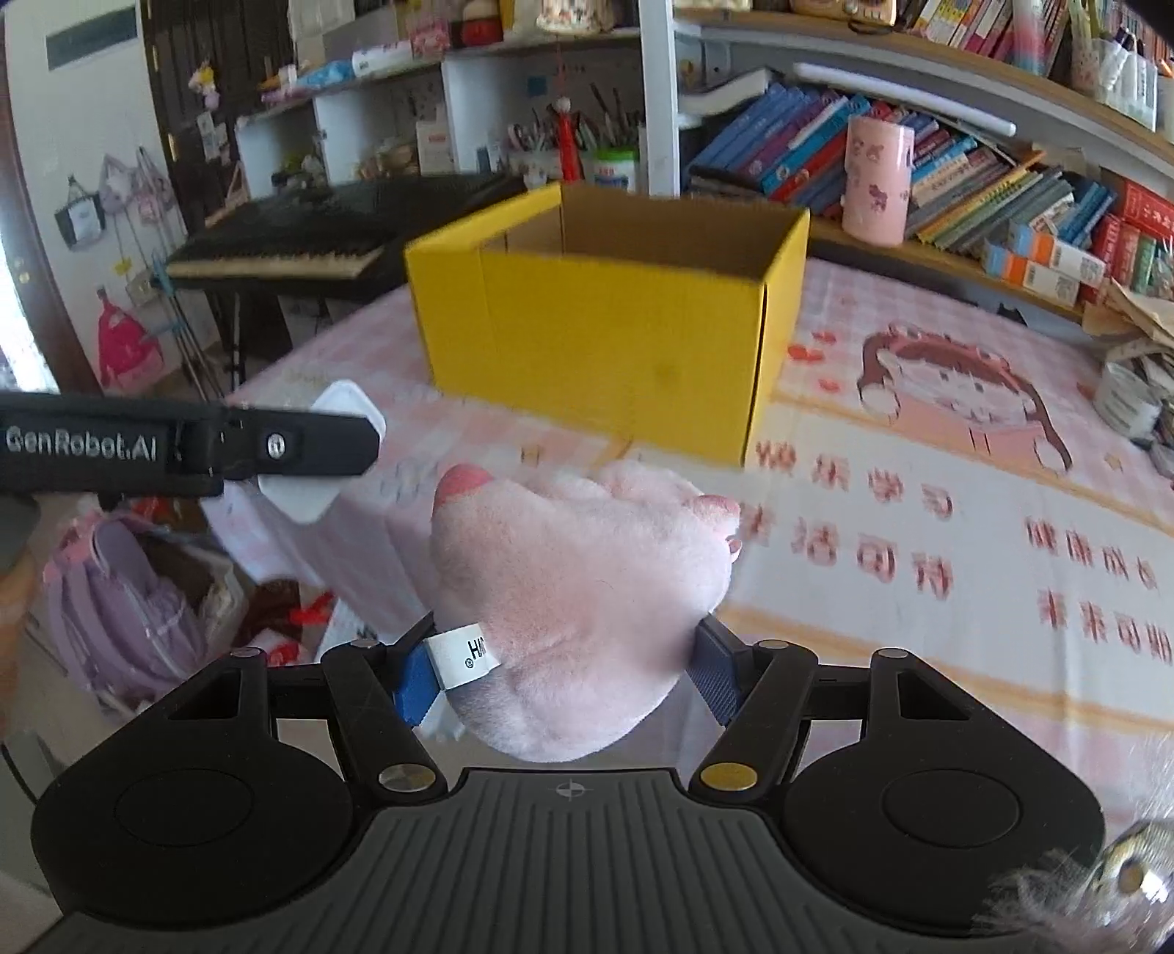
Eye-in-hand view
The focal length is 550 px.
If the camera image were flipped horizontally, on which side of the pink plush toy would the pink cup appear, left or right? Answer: left
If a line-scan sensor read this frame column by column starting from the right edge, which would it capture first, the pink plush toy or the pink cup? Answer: the pink cup
